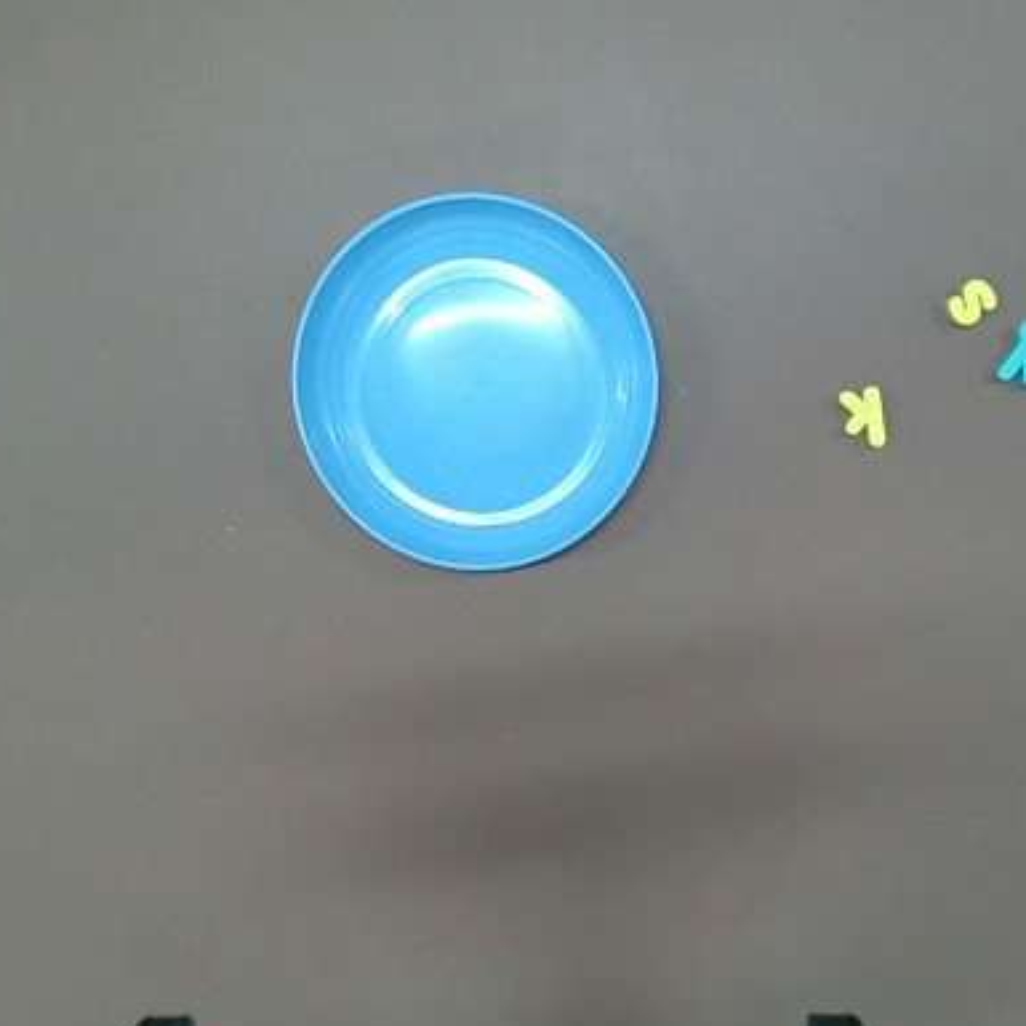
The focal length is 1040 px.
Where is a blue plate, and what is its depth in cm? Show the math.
Position in the image: (475, 355)
Endpoints: (475, 195), (475, 568)
Span in the image = 568 − 195 = 373 px
Actual span ≈ 19.6 cm
Distance = focal length × actual span / span in the image = 1040 × 19.6 / 373 = 54.6 cm
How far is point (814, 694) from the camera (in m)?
0.615
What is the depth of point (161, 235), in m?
0.558
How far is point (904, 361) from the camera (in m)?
0.570
